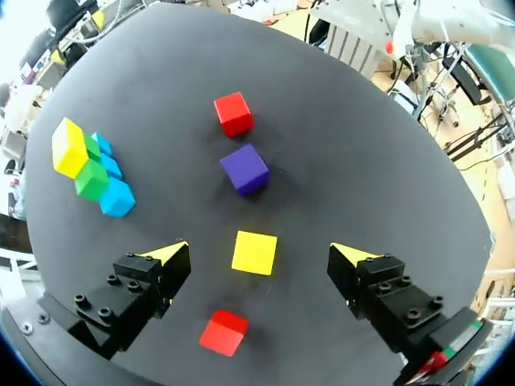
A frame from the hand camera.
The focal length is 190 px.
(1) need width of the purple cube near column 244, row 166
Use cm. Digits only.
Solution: 3.0
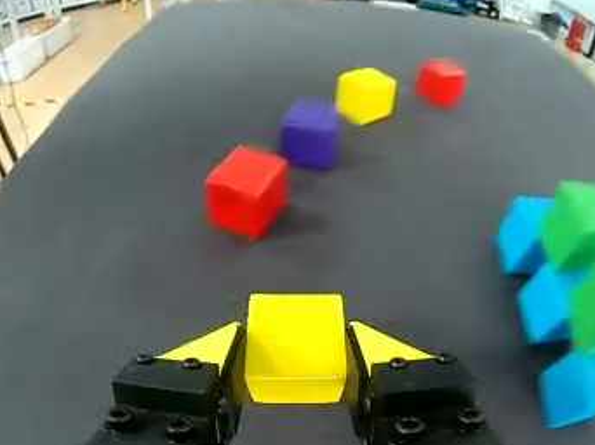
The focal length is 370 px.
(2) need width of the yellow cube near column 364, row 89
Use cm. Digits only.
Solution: 4.3
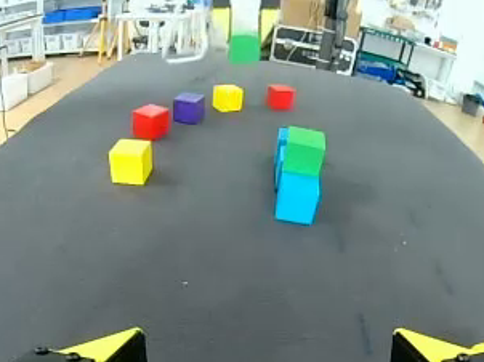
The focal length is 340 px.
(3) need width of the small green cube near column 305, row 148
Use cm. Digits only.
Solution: 3.1
